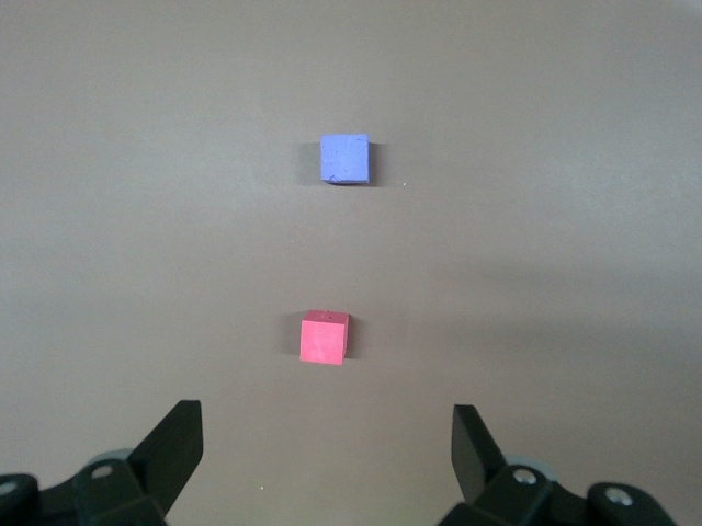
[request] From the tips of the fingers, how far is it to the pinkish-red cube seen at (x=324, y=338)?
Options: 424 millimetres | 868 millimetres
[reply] 424 millimetres
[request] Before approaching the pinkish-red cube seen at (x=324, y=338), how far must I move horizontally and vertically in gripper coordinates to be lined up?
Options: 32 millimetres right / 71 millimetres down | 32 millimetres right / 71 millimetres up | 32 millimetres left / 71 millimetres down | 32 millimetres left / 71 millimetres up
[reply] 32 millimetres left / 71 millimetres down
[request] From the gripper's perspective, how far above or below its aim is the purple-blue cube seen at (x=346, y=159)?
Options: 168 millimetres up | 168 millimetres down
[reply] 168 millimetres up
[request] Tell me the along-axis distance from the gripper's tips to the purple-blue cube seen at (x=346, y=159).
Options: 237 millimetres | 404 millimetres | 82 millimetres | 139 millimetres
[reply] 404 millimetres
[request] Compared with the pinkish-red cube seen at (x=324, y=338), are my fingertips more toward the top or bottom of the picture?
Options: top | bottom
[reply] bottom
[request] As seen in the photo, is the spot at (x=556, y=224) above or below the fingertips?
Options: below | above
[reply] above
